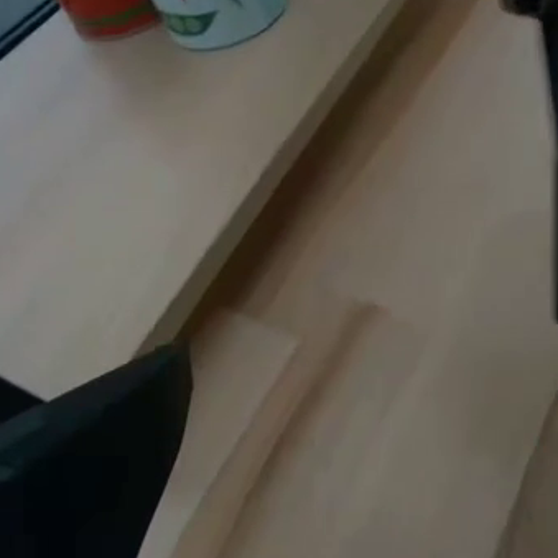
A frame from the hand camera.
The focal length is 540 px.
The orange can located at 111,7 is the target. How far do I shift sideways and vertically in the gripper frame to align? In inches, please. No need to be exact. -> Left: 5 in, up: 4 in.
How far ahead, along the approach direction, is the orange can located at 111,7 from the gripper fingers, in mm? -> 190 mm.
